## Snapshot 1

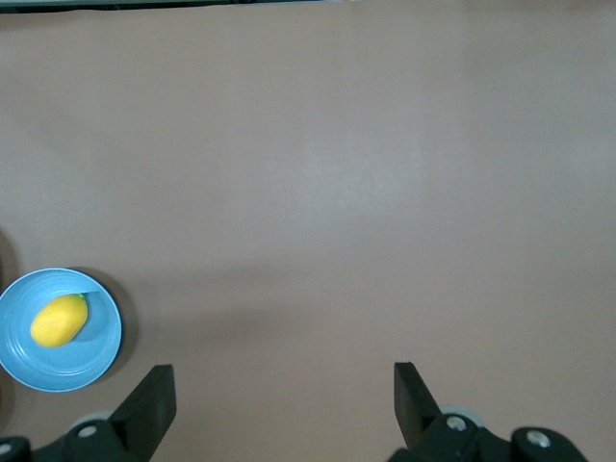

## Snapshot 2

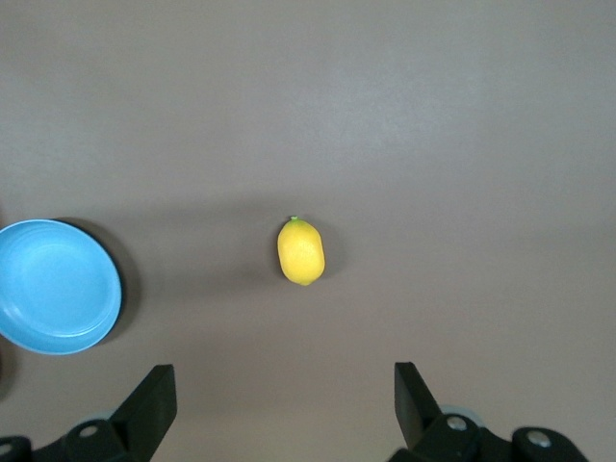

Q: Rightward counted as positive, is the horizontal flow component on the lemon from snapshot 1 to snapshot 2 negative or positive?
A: Positive
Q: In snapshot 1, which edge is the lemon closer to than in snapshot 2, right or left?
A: Left
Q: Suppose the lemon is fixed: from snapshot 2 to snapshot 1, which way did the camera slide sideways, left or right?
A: Right
